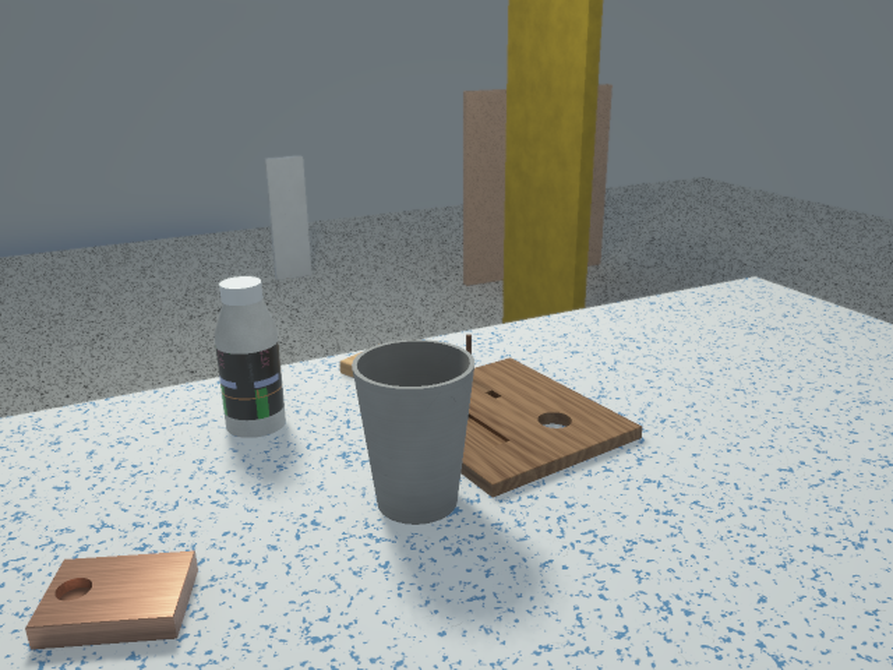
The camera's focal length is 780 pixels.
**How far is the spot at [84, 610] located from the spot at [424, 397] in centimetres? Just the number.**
20.9

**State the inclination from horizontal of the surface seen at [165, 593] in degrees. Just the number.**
0

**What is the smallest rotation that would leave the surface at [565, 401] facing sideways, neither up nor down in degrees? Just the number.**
90

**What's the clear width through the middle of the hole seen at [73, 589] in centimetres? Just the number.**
1.8

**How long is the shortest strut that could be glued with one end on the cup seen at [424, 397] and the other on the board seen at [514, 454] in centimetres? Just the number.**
1.5

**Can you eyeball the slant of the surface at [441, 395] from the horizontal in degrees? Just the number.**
83

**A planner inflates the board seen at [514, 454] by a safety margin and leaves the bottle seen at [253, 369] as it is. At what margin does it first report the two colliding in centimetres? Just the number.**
7.3

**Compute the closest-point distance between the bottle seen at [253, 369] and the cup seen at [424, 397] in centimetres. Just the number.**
11.2

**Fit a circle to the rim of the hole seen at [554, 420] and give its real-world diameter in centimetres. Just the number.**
2.6

